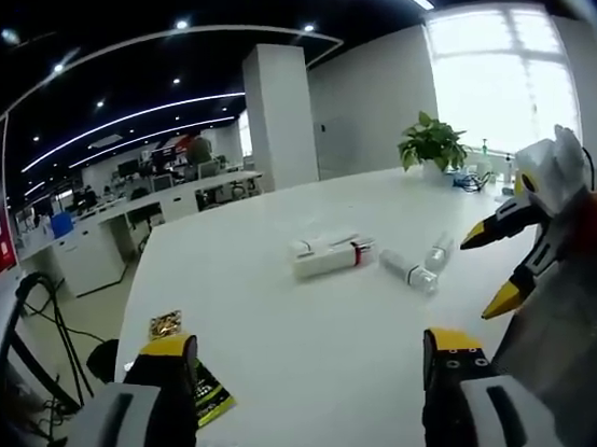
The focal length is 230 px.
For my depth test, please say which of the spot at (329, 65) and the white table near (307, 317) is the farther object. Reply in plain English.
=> In terms of distance to the camera, between the spot at (329, 65) and the white table near (307, 317) the larger belongs to the spot at (329, 65).
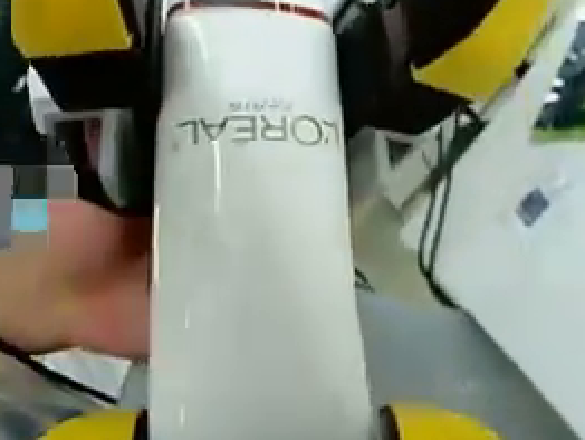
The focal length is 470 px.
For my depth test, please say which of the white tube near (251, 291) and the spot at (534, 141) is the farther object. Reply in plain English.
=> In terms of distance to the camera, between the white tube near (251, 291) and the spot at (534, 141) the larger belongs to the spot at (534, 141).
